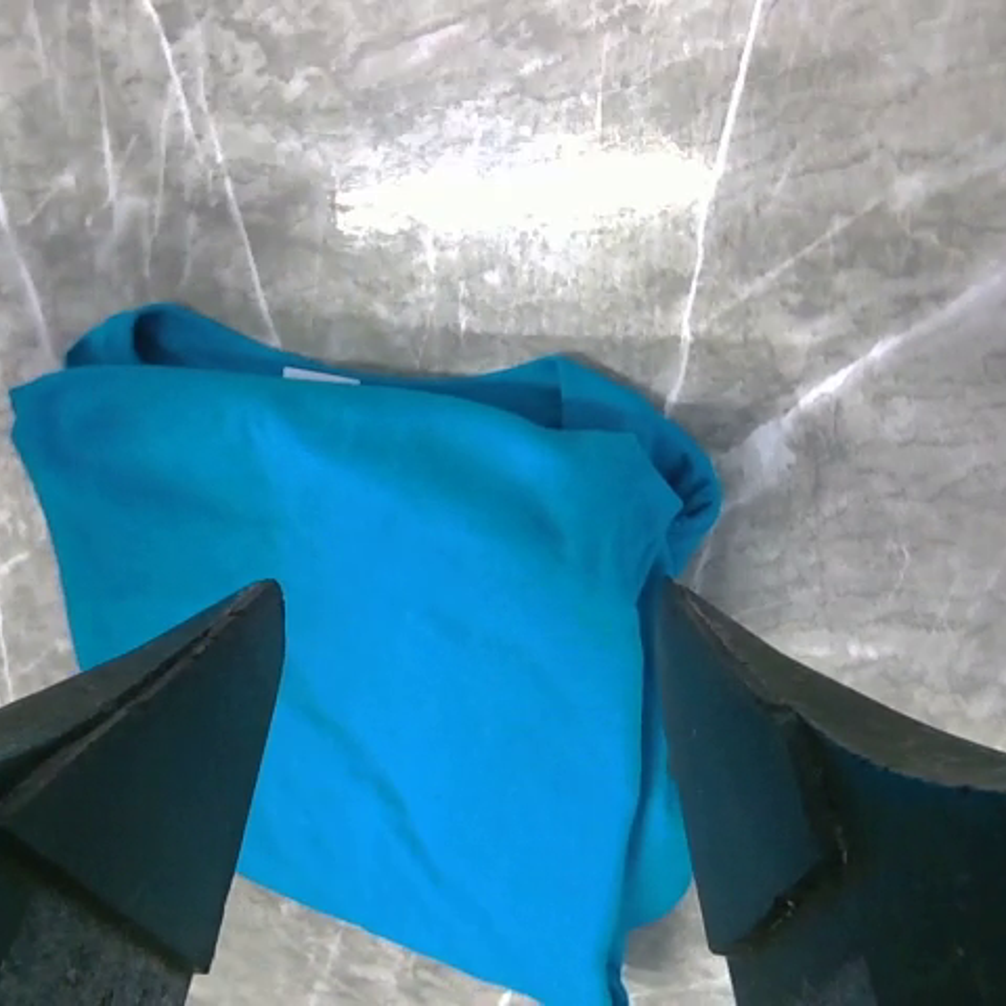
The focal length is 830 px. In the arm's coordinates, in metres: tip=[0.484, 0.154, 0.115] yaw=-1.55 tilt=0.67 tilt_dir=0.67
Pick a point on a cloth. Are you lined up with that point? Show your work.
Cloth: at (466, 535)
Spot straight below the gripper: (573, 506)
Offset right in the image ≈ -0.028 m
Offset up in the image ≈ -0.012 m
Image right, in the arm's axes = (cos(yaw), sin(yaw)) = (cos(-1.55), sin(-1.55)) = (0.021, -1.000)
Image up, in the arm's axes = (-sin(yaw), cos(yaw)) = (1.000, 0.021)
Move = offset right · image right + offset up · image up = -0.028 · (0.021, -1.000) + (-0.012) · (1.000, 0.021) = (-0.013, 0.028) m
New position = tip + move = (0.484, 0.154) + (-0.013, 0.028) = (0.471, 0.182) m
Length of the move = √((-0.013)² + 0.028²) = 0.031 m
Lined up (within 0.02 m)? 0.031 ≥ 0.02, so no
